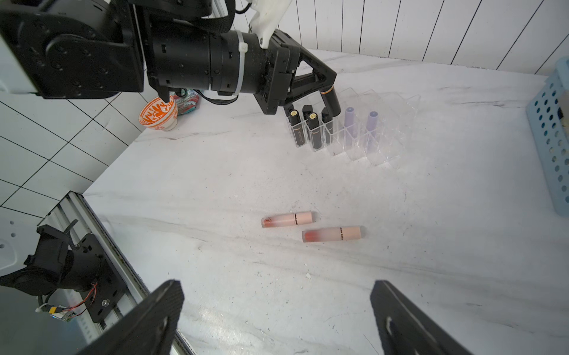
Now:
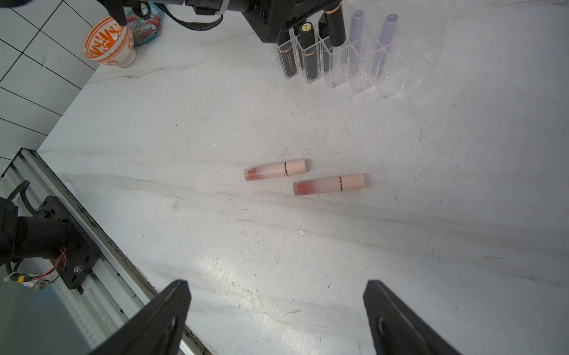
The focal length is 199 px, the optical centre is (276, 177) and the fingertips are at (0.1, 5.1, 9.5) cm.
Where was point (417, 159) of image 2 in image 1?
[403, 216]
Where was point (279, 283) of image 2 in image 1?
[288, 323]
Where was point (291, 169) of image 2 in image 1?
[300, 220]
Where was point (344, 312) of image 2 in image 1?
[348, 353]
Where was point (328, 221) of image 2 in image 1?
[331, 266]
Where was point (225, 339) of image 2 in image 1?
out of view
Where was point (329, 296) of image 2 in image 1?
[333, 337]
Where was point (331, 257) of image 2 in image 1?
[335, 299]
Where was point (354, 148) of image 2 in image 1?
[352, 204]
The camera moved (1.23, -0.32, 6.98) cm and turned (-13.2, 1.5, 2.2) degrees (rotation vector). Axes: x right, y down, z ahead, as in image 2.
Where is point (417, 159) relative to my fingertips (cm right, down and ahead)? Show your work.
Match in image 1: (403, 216)
Lens distortion: small
Corrected for the turn = (403, 216) rotated by (13.2, -1.5, -2.2) degrees = (394, 165)
Parallax in x = 394 − 417 = -23 px
Pixels from centre = 394 − 276 = 118 px
Depth = (focal length × move right − pixels from centre × move ahead) / parallax = (199 × 1.23 − 118 × 6.98) / (-23) = (244.77 − 823.64) / (-23) = -578.87 / (-23) = 25.2 cm
Right of the camera ≈ 17.8 cm
Down from the camera ≈ -2.1 cm
From the fingertips = (right, down, depth) − fingertips = (17.8, -2.1, 25.2) − (0.1, 5.1, 9.5) = (17.7, -7.2, 15.7) cm
Would the fingertips close on that exact spot? no
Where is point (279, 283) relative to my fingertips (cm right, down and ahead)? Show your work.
Match in image 1: (288, 323)
Lens distortion: small, but non-square pixels can throw off triangulation
Depth by eye ≈ 26.4 cm
Right of the camera ≈ 0.3 cm
Down from the camera ≈ 13.1 cm
From the fingertips = (right, down, depth) − fingertips = (0.3, 13.1, 26.4) − (0.1, 5.1, 9.5) = (0.2, 8.0, 16.9) cm
Would the fingertips close on that exact spot? no
